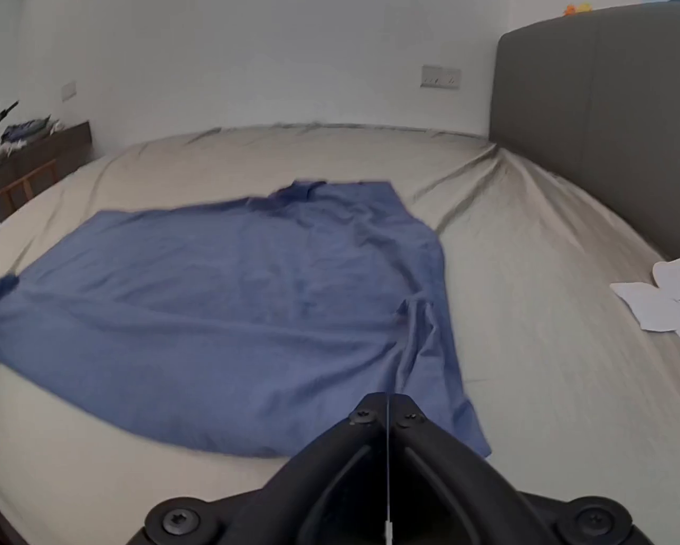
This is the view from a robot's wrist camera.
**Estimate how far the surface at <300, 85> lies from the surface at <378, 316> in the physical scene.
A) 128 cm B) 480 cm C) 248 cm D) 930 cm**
A

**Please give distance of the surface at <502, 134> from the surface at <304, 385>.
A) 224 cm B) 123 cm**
B

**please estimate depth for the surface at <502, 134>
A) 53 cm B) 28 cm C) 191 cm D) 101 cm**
D

